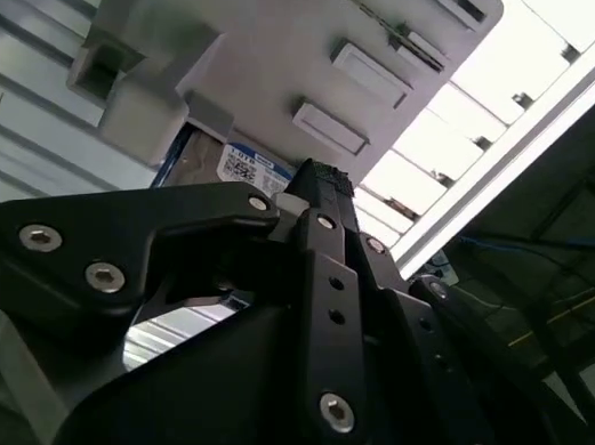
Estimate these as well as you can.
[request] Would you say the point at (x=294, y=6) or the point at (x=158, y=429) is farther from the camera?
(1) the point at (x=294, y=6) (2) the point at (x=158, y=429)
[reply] 1
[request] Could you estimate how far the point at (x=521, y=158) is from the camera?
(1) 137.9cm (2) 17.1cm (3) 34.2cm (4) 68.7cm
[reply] 3
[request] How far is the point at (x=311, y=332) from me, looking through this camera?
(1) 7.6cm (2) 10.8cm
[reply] 1
